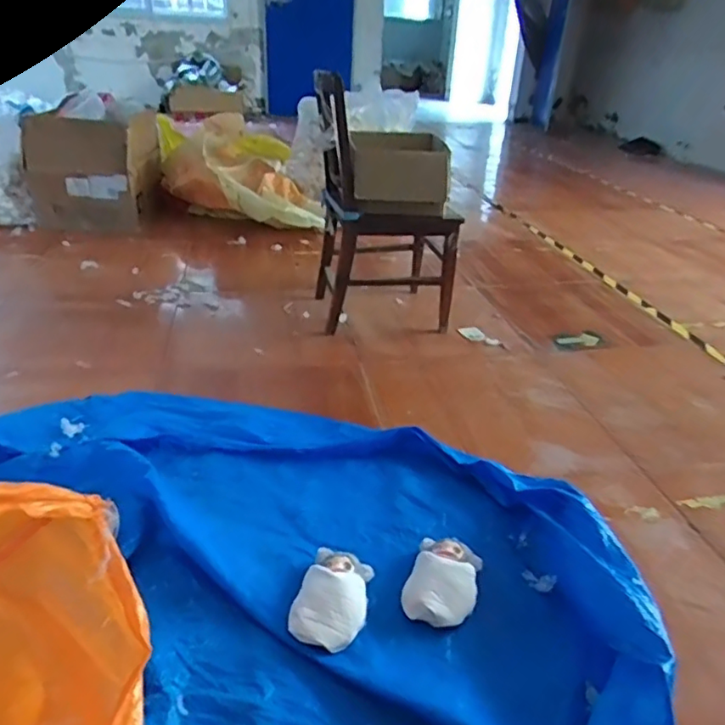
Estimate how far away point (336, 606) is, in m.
1.00
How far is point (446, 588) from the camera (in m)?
1.04
